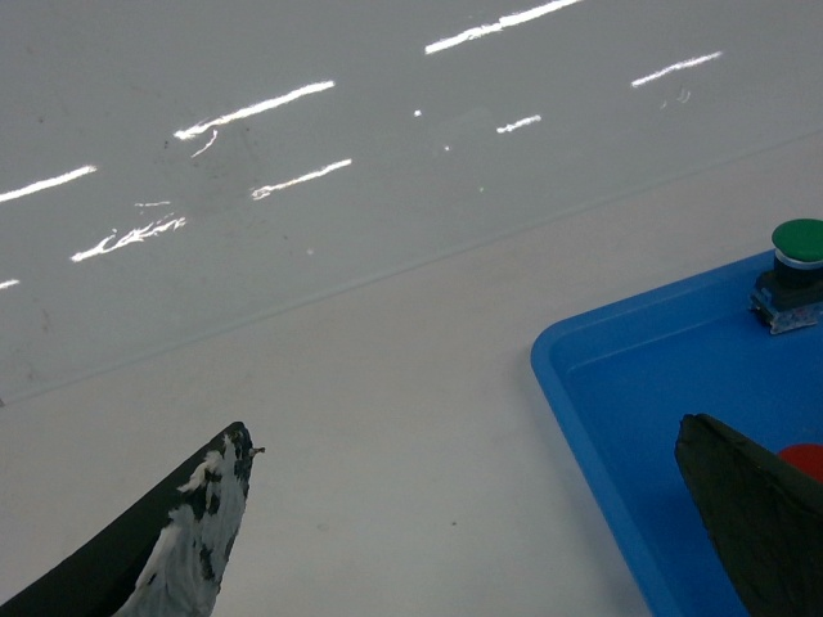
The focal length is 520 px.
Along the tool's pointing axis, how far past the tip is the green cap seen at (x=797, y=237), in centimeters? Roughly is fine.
Approximately 23 centimeters.
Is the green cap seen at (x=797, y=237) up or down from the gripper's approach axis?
Move the gripper down.
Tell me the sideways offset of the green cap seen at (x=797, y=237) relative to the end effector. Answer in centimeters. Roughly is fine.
About 22 centimeters right.
